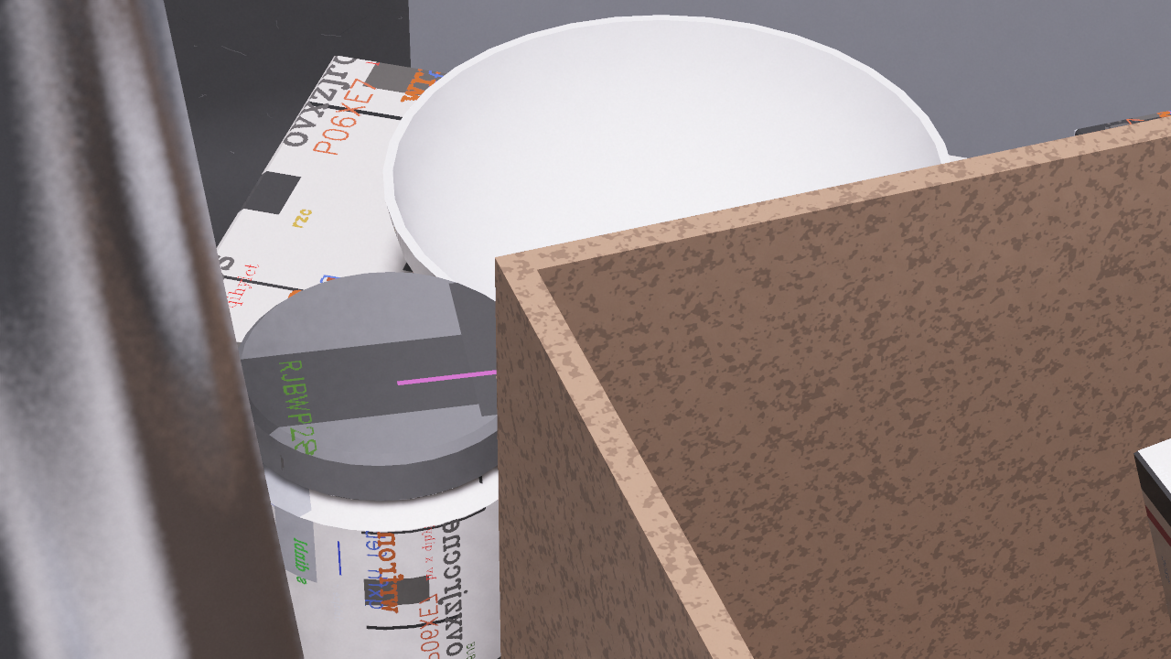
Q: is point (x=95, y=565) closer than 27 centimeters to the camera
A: no
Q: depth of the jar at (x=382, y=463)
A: around 72.5 centimeters
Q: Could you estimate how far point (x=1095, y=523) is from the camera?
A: around 74.1 centimeters
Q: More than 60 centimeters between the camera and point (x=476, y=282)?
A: yes
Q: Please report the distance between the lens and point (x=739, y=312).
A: around 66.0 centimeters
